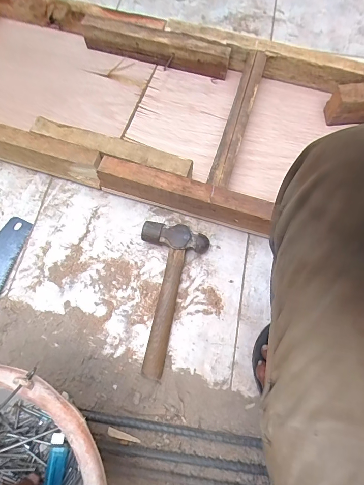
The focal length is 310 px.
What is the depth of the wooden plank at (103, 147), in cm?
53.3
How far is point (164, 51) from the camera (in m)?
0.613
